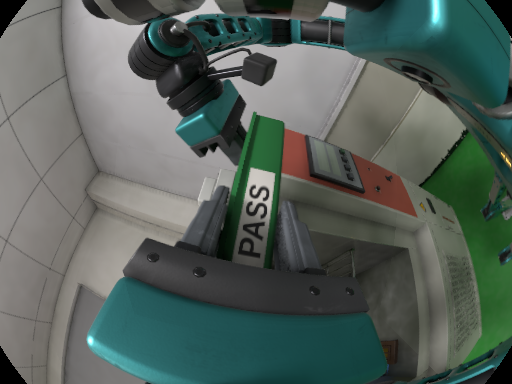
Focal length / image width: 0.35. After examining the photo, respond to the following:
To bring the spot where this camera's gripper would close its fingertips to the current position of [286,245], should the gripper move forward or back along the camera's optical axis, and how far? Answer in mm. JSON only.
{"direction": "back", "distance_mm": 50}

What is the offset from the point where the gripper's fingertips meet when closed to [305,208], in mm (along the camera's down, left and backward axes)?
(28, -126, -285)

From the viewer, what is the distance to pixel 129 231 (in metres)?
1.509

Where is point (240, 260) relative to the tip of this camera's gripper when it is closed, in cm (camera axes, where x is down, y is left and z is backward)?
(3.3, 0.8, 3.6)

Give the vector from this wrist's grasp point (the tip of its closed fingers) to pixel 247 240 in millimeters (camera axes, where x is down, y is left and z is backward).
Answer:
(21, 4, 28)

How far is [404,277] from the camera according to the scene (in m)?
0.412

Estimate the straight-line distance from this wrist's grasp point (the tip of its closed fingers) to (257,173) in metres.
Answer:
0.030

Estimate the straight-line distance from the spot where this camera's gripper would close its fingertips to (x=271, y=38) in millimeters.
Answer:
343

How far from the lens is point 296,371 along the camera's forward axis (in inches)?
1.17

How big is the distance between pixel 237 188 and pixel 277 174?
0.131ft

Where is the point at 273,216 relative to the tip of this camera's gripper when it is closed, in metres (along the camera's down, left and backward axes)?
(0.005, -0.016, 0.015)

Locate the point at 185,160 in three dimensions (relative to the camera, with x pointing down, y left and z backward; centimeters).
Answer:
(-22.6, 50.6, -121.2)

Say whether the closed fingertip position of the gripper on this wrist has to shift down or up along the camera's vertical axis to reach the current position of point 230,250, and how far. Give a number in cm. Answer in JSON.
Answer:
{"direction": "down", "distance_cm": 2.7}

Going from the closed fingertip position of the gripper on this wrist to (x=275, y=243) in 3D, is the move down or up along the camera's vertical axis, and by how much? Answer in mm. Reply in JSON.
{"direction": "down", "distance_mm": 25}

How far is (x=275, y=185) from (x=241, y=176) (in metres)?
0.030

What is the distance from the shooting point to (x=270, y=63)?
12.6 centimetres

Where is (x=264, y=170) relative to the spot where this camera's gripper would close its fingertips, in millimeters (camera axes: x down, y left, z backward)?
(-32, -10, -5)

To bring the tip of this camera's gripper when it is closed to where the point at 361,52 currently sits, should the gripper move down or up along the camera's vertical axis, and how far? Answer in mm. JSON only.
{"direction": "up", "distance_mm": 109}

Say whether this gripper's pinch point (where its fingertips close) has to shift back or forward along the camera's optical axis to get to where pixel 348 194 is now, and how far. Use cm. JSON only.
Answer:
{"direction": "forward", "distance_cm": 25.3}

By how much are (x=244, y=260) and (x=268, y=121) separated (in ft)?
0.490
